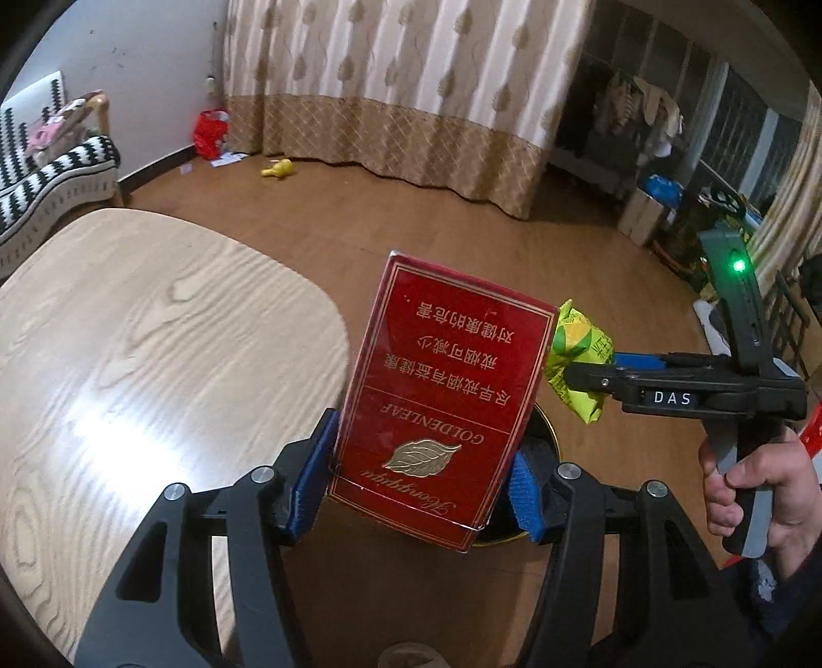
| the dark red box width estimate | 0.055 meters |
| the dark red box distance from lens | 0.091 meters |
